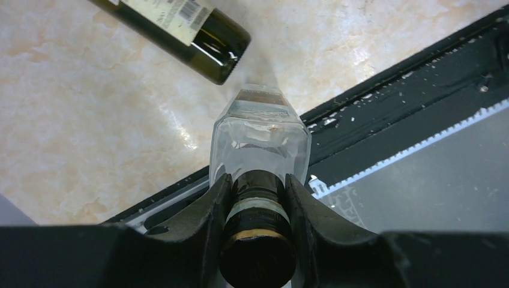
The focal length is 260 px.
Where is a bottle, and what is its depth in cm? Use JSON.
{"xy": [260, 134], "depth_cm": 16.8}
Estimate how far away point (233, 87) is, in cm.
36.9
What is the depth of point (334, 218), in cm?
8.2
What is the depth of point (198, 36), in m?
0.270
